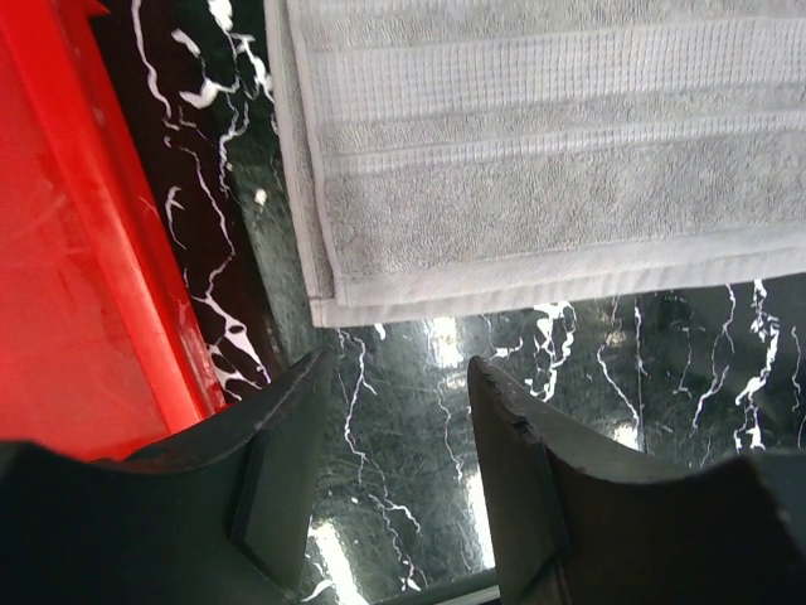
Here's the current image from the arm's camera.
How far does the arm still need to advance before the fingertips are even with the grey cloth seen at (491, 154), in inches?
4.9
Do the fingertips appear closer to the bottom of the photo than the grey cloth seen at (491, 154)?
yes
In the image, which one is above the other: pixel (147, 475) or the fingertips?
the fingertips
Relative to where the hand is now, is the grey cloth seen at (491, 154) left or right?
right
